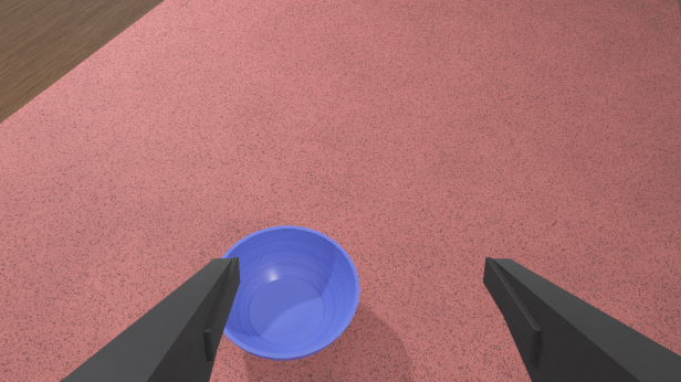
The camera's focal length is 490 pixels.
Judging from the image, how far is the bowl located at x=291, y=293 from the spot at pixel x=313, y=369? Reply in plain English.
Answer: That's roughly 2.6 inches.
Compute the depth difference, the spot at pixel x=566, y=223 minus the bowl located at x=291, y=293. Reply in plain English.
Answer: Around 2.9 inches, I think.
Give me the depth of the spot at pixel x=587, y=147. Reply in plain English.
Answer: About 22.1 inches.
